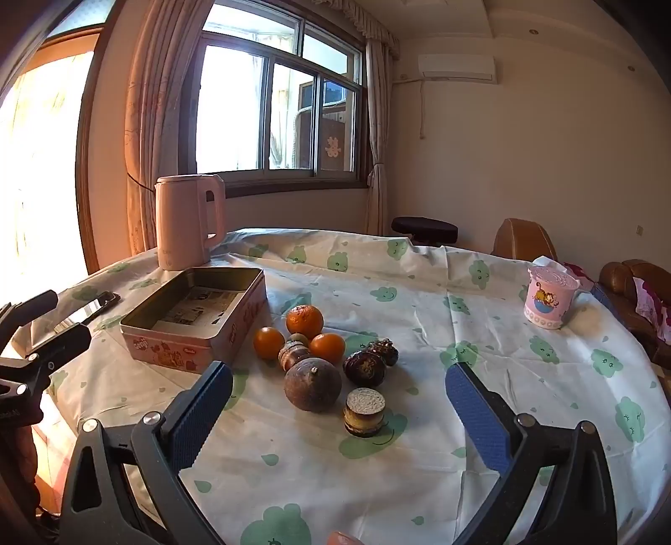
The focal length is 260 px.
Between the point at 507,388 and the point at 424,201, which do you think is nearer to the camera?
the point at 507,388

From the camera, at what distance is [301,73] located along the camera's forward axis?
146.3 cm

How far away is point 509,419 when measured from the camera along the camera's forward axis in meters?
0.060

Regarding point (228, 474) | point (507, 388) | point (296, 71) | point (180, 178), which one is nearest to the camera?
point (228, 474)

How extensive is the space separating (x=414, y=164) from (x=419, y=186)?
0.242m

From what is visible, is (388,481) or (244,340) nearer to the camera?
(388,481)

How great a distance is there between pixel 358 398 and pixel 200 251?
508 mm

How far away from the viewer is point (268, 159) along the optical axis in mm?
1484

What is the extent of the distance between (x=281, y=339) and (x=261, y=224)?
1.426 metres

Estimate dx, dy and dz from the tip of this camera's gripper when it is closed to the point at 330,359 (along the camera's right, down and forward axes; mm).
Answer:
(-9, 37, 130)

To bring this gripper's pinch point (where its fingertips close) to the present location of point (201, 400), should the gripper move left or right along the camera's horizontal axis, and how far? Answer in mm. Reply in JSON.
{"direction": "left", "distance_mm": 49}

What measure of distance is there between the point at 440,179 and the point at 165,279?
8.164 ft

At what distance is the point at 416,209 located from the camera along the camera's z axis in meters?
2.492

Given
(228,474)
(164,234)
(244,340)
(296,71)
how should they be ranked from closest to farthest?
(228,474), (244,340), (164,234), (296,71)

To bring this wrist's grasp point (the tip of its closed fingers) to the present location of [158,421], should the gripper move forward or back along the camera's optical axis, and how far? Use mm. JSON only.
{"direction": "back", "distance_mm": 71}

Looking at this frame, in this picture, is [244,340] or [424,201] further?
[424,201]

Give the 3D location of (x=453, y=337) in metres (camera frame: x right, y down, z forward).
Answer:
(0.152, 0.064, 0.312)

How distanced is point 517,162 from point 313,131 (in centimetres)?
183.2

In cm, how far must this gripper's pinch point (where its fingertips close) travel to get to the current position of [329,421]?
10.6

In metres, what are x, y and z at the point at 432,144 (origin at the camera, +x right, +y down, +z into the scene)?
(0.938, -1.433, 2.152)

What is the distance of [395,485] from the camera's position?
0.142 meters

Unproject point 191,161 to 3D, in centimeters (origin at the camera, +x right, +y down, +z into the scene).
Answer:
(-75.4, -65.2, 104.5)

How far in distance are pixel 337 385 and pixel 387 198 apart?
102.36 inches

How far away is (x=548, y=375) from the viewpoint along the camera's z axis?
22.8 centimetres

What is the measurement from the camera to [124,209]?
81.3cm

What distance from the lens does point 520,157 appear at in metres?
1.690

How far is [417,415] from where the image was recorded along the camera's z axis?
0.204 metres
